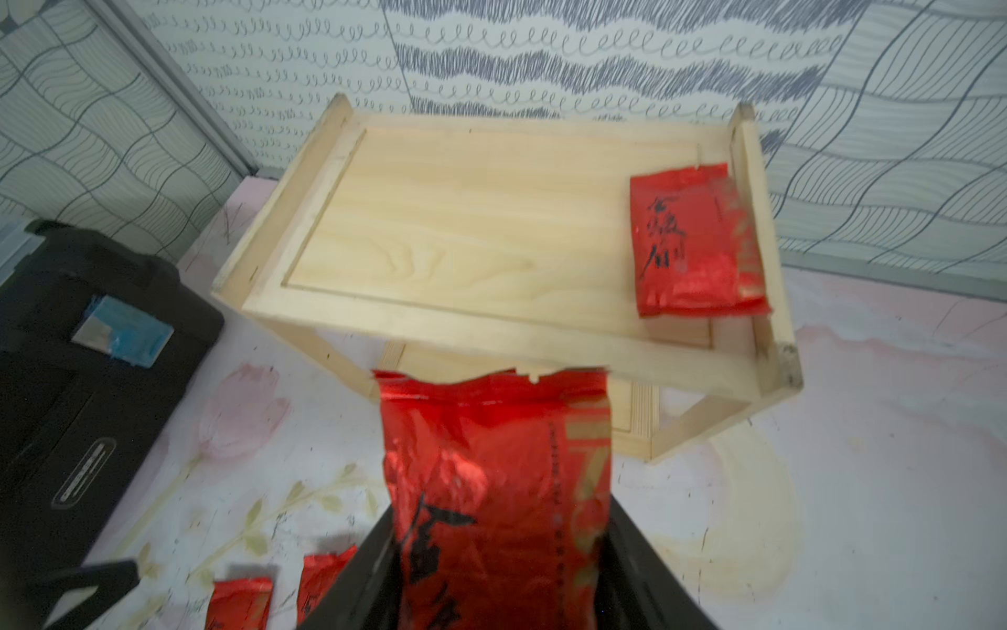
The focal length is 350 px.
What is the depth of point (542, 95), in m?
0.385
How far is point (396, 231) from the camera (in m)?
0.237
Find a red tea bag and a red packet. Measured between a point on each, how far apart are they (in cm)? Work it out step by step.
Red tea bag: pixel (697, 259), depth: about 16.8 cm
Red packet: pixel (498, 447), depth: about 7.0 cm
Difference in the image plane: about 10.7 cm
Depth difference = 16.8 - 7.0 = 9.8 cm
Distance = sqrt(difference in the image plane^2 + depth difference^2) = sqrt(10.7^2 + 9.8^2) = 14.5 cm
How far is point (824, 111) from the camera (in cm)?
31.8
